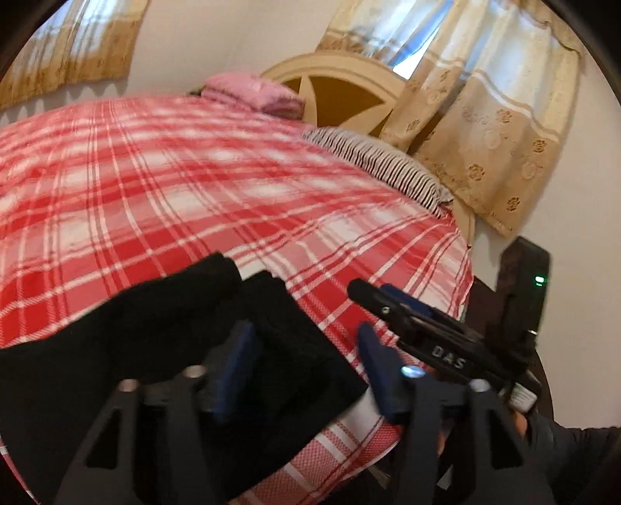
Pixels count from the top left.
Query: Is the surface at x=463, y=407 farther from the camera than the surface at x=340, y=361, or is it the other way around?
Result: the surface at x=340, y=361
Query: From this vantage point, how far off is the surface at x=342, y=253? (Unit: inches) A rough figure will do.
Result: 12 inches
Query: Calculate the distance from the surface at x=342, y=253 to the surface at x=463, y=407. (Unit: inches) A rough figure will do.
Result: 10 inches
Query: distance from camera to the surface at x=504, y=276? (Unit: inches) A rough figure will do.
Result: 5 inches
